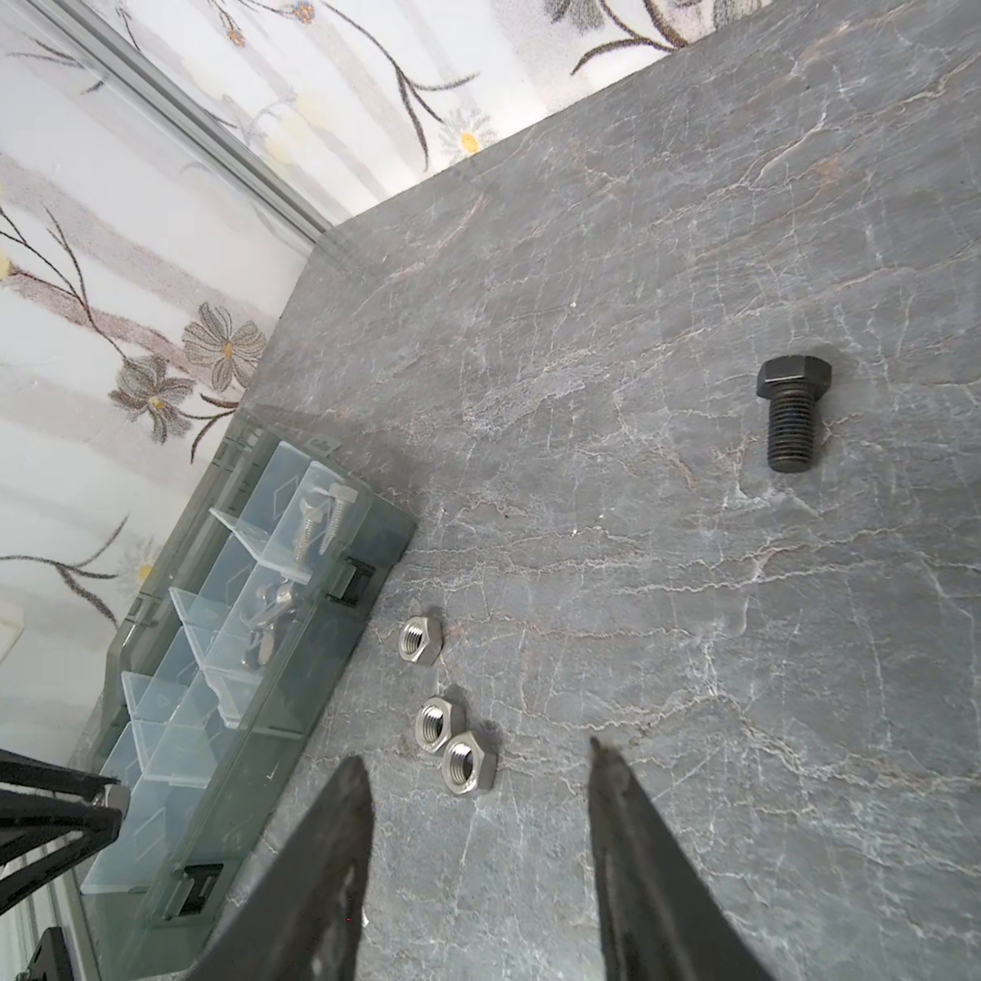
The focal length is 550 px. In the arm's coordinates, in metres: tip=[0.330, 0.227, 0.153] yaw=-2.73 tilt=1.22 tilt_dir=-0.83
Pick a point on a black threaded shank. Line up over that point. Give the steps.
Black threaded shank: pixel (791, 410)
Spot straight below the gripper: (760, 839)
Error right in the image ≈ 0.057 m
Error up in the image ≈ 0.128 m
Image right, in the arm's axes = (cos(yaw), sin(yaw)) = (cos(-2.73), sin(-2.73)) = (-0.916, -0.400)
Image up, in the arm's axes = (-sin(yaw), cos(yaw)) = (0.400, -0.916)
Move = error right · image right + error up · image up = 0.057 · (-0.916, -0.400) + 0.128 · (0.400, -0.916) = (-0.001, -0.140) m
Goal = tip + move = (0.330, 0.227) + (-0.001, -0.140) = (0.329, 0.087) m
Distance to move = √((-0.001)² + (-0.140)²) = 0.140 m
Lined up before the move (within 0.02 m)? 0.140 ≥ 0.02, so no
